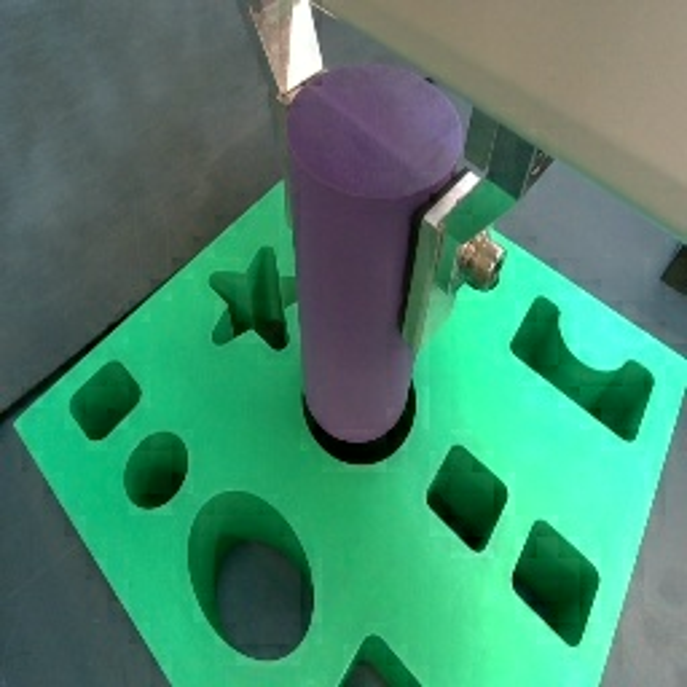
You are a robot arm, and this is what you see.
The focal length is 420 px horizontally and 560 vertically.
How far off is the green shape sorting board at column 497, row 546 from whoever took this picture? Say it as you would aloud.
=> Sixteen centimetres
